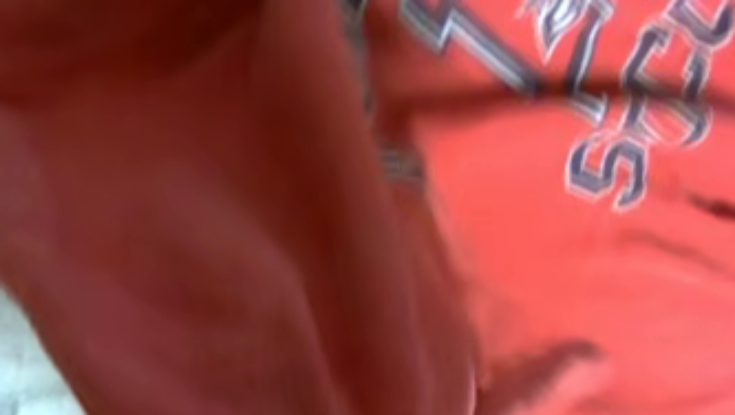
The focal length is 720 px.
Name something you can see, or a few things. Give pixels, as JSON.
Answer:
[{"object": "cloth", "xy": [263, 257]}]

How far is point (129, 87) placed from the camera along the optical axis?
0.192 metres

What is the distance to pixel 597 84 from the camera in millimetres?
299

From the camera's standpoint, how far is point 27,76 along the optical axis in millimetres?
185

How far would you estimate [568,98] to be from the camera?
29.0cm

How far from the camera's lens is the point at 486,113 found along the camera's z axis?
273 mm

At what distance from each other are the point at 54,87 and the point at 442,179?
0.142 m

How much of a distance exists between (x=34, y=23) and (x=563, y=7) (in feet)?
0.613

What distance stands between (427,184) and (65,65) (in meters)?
0.134

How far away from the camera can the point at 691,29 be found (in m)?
0.315

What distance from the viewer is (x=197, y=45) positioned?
0.670ft

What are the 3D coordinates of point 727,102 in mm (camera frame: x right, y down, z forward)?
(165, -48, 341)

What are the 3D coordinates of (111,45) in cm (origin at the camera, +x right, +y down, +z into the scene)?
(-7.0, -4.4, 19.6)

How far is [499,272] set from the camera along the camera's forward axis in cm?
30.6
